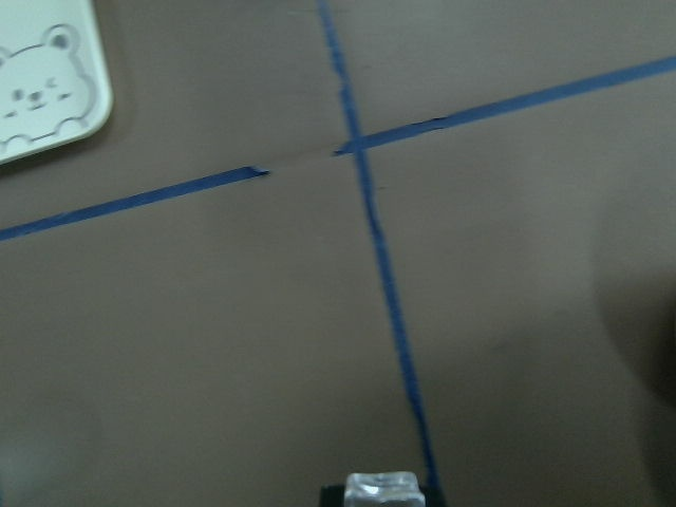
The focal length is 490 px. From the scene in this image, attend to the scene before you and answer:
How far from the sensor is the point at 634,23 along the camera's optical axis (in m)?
0.351

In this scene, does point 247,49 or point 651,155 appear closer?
point 651,155

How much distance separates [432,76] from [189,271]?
247 mm

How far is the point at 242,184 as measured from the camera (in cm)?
39.5

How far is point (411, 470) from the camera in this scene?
0.363m

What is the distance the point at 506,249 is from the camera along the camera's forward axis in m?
0.359

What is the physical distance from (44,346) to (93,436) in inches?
3.46

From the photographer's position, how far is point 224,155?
0.399m

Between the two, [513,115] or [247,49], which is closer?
[513,115]

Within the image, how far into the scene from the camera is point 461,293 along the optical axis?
0.363m

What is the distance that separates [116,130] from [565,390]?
411 millimetres

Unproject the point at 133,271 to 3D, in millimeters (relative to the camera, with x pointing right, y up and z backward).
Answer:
(-172, -17, -408)

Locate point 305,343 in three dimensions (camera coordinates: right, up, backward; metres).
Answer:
(-0.026, -0.072, -0.381)

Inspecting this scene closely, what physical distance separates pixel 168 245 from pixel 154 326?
68 millimetres

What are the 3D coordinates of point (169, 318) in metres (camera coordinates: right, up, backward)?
(-0.139, -0.055, -0.401)

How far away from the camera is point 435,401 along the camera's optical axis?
1.190 feet

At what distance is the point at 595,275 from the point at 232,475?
31.3 centimetres

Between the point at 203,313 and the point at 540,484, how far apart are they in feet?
0.929

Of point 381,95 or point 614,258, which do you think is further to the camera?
point 381,95

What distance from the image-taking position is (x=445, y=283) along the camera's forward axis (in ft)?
1.199

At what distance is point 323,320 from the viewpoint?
37.9cm
